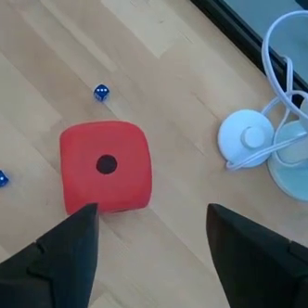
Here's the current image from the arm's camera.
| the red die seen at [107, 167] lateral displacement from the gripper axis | 29 mm to the left |
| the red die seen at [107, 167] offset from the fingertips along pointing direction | 147 mm |
